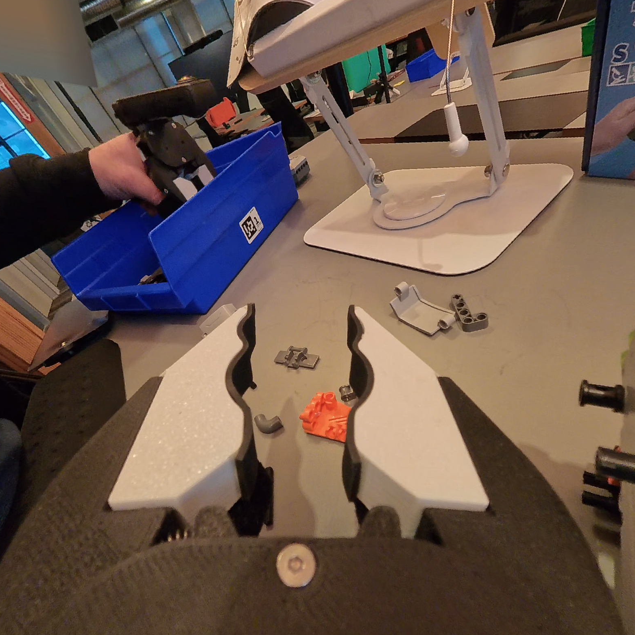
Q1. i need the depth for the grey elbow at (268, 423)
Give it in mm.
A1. 209 mm

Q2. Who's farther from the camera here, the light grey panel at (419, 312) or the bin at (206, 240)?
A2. the bin

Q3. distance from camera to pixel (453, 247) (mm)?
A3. 284 mm

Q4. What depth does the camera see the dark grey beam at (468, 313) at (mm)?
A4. 219 mm

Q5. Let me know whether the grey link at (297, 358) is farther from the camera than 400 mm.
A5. no

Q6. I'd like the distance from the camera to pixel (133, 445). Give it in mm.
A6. 68 mm

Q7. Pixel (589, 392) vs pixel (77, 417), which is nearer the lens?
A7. pixel (589, 392)

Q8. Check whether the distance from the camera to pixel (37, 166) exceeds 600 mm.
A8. no

